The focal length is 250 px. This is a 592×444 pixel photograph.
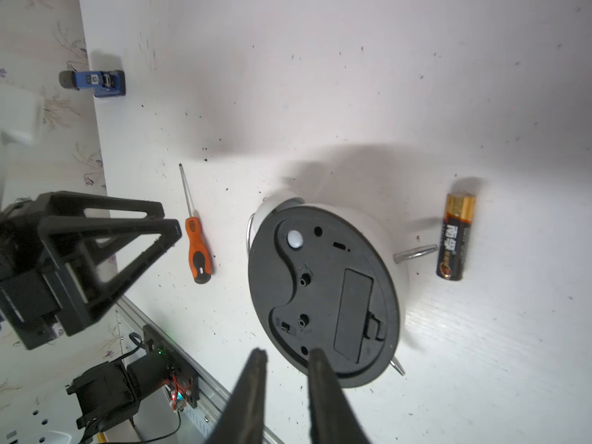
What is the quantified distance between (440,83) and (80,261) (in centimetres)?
24.3

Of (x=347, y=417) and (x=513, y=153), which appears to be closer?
(x=347, y=417)

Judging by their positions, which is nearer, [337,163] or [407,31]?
[407,31]

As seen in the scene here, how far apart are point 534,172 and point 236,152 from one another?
233mm

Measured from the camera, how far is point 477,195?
152 millimetres

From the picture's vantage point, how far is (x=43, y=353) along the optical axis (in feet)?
1.82

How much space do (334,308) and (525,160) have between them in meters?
0.13

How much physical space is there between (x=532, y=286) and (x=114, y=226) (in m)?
0.26

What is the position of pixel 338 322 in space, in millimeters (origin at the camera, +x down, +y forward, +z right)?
(60, 162, 27)

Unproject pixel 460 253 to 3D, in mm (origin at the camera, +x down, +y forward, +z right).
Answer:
(17, 151, 95)

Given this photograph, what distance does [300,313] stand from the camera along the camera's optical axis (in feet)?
0.59

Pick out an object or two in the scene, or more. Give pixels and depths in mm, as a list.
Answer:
- desk (347, 96): 187 mm
- alarm (324, 292): 165 mm

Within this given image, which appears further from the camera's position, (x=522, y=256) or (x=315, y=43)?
(x=315, y=43)

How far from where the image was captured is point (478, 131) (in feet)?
0.48

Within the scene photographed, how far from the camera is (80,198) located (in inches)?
7.07

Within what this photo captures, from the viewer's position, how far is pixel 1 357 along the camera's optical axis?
1.639 ft

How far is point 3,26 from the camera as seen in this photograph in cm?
43.7

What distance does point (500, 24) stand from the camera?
0.442ft
